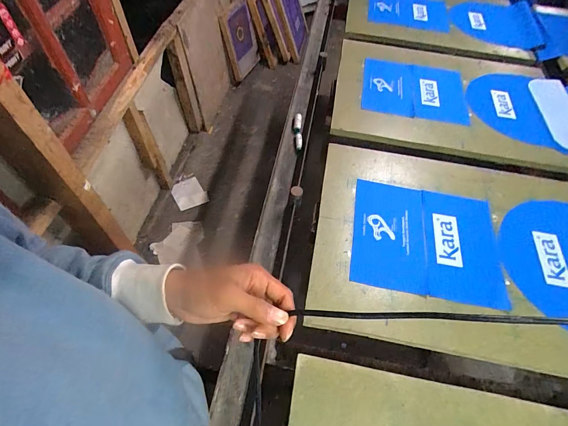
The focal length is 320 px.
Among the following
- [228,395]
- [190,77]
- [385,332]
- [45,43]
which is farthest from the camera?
[190,77]

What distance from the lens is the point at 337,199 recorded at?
700mm

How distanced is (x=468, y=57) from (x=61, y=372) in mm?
1186

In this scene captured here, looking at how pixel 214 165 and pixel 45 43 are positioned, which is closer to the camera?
pixel 45 43

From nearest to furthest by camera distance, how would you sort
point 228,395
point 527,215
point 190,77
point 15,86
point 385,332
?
1. point 228,395
2. point 385,332
3. point 15,86
4. point 527,215
5. point 190,77

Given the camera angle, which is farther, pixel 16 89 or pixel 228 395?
pixel 16 89

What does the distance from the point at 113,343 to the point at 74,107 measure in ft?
3.087

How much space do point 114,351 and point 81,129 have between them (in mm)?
951

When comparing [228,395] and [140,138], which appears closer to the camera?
[228,395]

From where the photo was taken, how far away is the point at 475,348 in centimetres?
53.8

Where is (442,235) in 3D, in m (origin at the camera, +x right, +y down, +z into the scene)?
(0.333, 0.048, 0.671)

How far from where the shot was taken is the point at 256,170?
1.765 meters

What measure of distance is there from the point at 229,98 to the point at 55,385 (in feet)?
6.311

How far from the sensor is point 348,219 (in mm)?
671

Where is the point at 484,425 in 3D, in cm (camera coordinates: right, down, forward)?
(30.1, 31.9, 48.1)

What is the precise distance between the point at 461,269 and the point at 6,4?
1.166m

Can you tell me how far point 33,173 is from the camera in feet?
2.604

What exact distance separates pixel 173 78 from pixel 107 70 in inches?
21.09

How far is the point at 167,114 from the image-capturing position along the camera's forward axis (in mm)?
1644

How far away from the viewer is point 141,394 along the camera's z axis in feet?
0.964

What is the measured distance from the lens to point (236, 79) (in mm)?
2195

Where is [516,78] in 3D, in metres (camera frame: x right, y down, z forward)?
(0.709, -0.411, 0.975)

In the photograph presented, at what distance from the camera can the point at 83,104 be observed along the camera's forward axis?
100.7 centimetres
